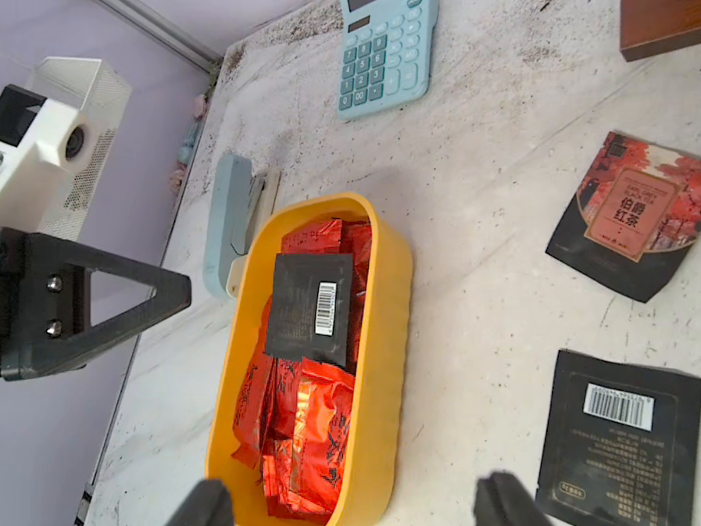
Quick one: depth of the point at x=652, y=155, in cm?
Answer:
It's about 33.2 centimeters away.
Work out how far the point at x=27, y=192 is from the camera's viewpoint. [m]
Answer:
0.290 meters.
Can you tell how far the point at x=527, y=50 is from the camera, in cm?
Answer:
It's 42.4 centimeters away.
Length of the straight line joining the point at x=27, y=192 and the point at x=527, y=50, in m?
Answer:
That's roughly 0.377 meters.
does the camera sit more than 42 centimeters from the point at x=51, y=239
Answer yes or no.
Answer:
No
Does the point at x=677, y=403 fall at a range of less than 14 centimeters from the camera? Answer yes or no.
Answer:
No
